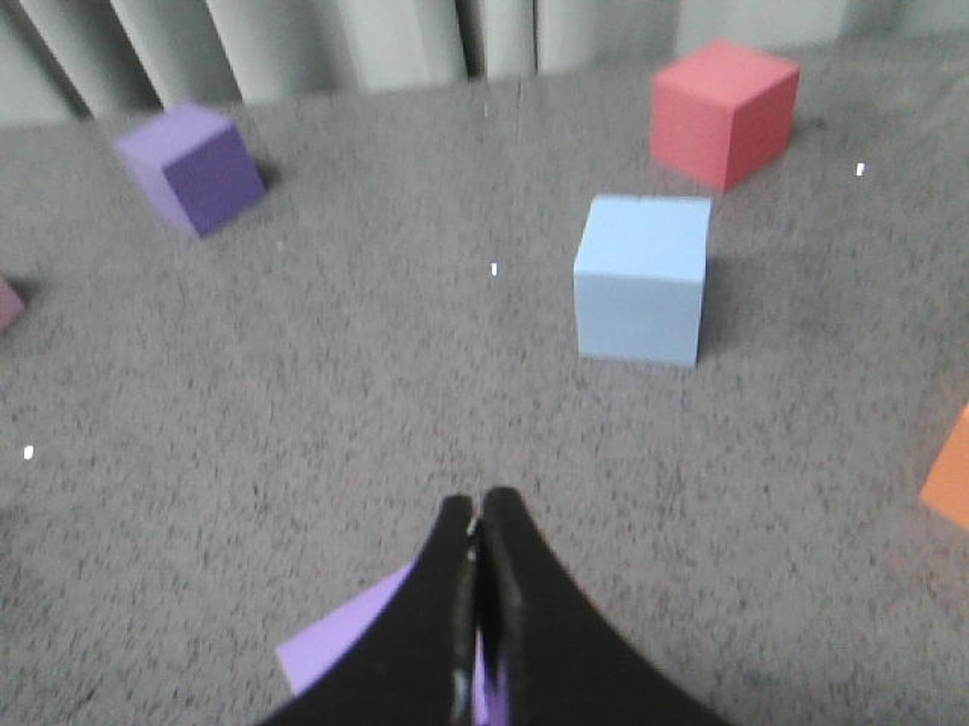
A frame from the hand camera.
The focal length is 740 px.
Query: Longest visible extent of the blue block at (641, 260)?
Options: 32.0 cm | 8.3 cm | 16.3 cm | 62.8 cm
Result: 8.3 cm
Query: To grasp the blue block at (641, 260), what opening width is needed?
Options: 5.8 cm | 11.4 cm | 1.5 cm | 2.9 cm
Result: 5.8 cm
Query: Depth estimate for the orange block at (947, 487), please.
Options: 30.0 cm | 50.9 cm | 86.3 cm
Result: 30.0 cm
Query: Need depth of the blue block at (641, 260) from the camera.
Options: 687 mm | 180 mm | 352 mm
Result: 352 mm
